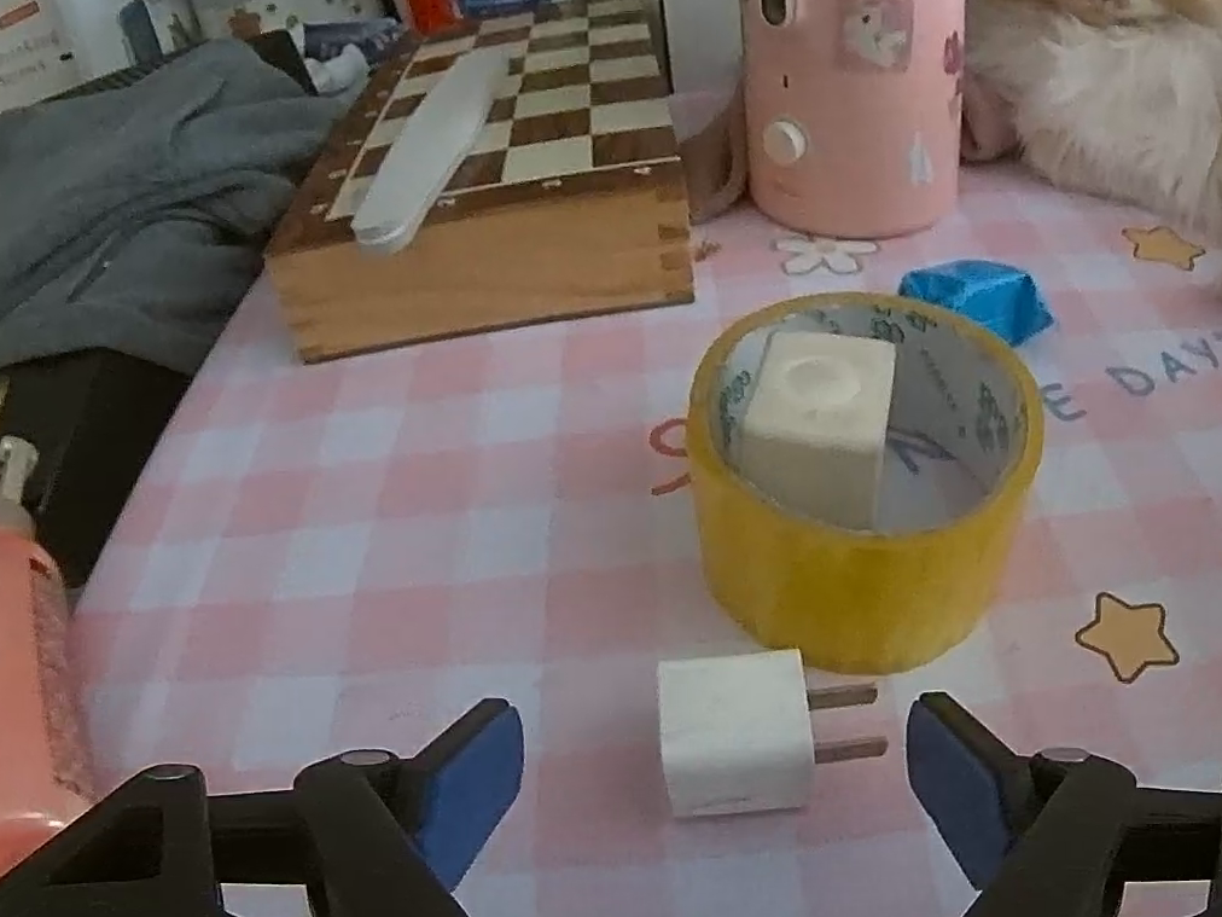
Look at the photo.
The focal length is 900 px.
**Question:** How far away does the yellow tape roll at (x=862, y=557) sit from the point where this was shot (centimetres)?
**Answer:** 17.5cm.

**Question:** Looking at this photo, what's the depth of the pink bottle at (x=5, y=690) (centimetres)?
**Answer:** 15.9cm.

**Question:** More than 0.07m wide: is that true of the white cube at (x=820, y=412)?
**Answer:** No.

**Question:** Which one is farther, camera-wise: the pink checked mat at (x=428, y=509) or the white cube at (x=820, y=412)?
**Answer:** The pink checked mat.

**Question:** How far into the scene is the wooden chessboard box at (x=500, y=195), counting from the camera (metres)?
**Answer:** 0.278m.

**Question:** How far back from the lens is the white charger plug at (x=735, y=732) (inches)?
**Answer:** 6.4in.

